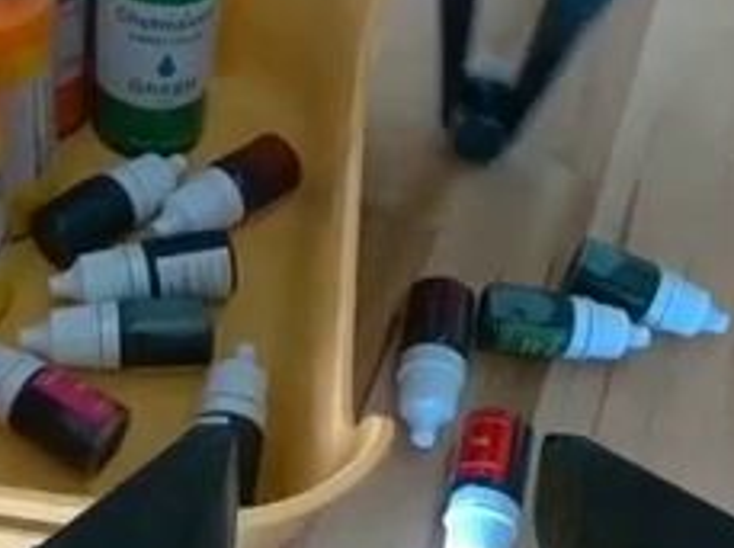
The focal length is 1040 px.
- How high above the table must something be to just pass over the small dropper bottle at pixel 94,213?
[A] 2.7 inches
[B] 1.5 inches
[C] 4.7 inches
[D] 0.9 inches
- [D]
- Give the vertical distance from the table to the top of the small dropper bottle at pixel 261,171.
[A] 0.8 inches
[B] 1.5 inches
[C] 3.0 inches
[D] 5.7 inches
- [A]
